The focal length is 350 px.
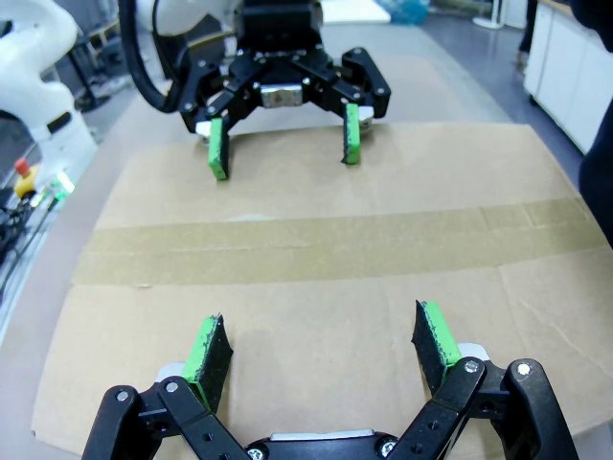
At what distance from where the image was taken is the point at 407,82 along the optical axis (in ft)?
1.79

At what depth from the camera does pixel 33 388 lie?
0.780 feet

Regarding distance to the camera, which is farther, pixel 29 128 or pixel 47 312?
pixel 29 128

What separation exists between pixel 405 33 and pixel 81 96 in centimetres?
332.9

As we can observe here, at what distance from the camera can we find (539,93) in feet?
6.46

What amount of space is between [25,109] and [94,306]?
0.46 metres

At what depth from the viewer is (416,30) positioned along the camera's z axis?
125.58 inches

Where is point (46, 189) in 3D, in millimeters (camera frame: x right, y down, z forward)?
(-539, -99, 579)

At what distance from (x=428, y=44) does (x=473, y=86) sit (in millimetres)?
962

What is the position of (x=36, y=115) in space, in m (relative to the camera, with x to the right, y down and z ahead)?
(-0.484, -0.219, 0.466)

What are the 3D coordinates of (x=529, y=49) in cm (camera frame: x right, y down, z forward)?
(204.5, -172.1, 240.3)

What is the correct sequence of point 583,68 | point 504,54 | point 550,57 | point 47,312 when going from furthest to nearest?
point 504,54 → point 550,57 → point 583,68 → point 47,312

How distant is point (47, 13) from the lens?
417mm

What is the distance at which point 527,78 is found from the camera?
205.7cm

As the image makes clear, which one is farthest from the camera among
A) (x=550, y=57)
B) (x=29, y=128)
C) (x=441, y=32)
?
(x=441, y=32)

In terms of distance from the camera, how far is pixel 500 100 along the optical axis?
2.11m

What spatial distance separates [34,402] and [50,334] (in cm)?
7.5

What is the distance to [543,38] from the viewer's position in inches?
65.88

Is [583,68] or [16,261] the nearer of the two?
[16,261]

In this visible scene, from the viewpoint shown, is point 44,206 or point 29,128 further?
point 44,206

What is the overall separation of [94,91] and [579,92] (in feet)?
13.42

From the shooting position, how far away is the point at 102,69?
297.0 cm

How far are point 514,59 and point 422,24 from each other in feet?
4.01
